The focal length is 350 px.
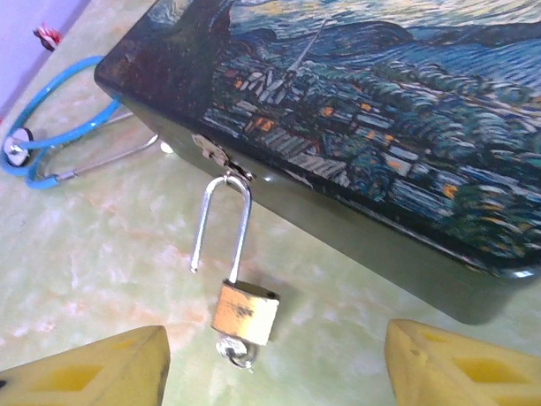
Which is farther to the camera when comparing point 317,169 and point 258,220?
point 258,220

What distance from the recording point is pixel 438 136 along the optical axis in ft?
0.330

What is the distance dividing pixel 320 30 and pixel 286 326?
0.468ft

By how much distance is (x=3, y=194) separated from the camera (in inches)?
14.25

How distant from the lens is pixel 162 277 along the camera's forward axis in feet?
0.747

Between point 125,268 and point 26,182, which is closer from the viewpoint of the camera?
point 125,268

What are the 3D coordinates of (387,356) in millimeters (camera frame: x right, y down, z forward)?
(32, 42, 94)

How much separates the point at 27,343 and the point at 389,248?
0.269m

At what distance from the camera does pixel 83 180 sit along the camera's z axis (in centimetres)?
31.5

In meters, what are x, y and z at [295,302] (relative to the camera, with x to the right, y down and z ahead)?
(0.013, 0.053, 0.184)

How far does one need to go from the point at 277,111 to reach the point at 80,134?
10.63 inches

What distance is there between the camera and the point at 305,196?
129 millimetres

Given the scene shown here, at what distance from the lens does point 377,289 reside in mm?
171

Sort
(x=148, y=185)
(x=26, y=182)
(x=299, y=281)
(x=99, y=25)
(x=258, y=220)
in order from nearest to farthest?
1. (x=299, y=281)
2. (x=258, y=220)
3. (x=148, y=185)
4. (x=26, y=182)
5. (x=99, y=25)

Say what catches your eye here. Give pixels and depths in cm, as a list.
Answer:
- painted tin box [383, 106]: 11.3 cm
- small brass padlock [244, 311]: 17.1 cm
- key [235, 351]: 18.2 cm

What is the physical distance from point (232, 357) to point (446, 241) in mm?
136

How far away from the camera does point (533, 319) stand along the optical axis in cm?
14.1

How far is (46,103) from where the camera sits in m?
0.422
